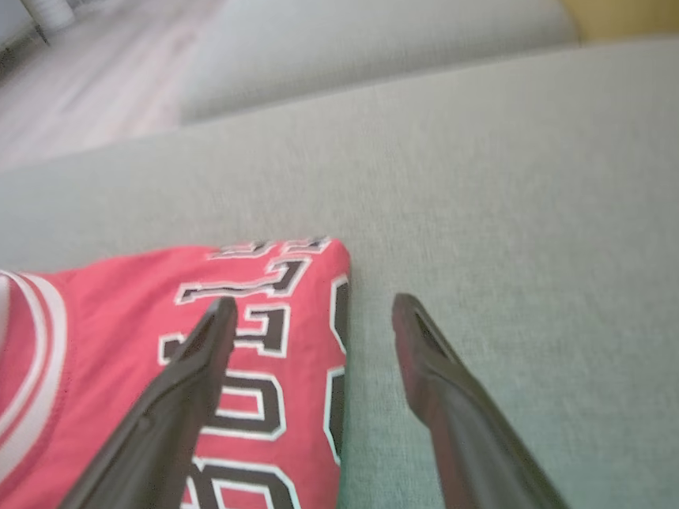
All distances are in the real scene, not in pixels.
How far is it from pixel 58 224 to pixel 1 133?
1.824 meters

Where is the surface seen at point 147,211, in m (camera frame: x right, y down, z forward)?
(-0.148, -0.033, 0.290)

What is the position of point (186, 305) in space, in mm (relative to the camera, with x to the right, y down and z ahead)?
(-75, 25, 186)

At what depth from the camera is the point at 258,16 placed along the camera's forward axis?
62.2cm

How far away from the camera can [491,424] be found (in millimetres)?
73

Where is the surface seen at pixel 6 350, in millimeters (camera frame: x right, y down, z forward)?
(-183, 52, 194)

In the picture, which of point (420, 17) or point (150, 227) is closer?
point (150, 227)

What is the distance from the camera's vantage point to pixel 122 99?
150.6 cm

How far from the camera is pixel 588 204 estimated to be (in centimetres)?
22.6

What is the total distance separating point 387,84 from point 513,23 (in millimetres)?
237

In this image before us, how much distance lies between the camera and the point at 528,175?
248 mm

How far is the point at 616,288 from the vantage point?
0.191m

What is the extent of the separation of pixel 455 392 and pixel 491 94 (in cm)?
30.3

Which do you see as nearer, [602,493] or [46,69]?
[602,493]

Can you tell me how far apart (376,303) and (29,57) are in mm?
3195

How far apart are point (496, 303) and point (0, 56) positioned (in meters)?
3.392

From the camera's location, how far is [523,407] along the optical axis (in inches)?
6.43

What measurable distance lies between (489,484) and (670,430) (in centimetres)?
13.9

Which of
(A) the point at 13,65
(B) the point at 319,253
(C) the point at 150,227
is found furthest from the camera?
(A) the point at 13,65

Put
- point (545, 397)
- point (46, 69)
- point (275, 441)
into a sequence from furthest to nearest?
point (46, 69) → point (545, 397) → point (275, 441)

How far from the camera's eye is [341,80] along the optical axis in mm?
514

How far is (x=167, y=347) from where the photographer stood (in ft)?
0.562
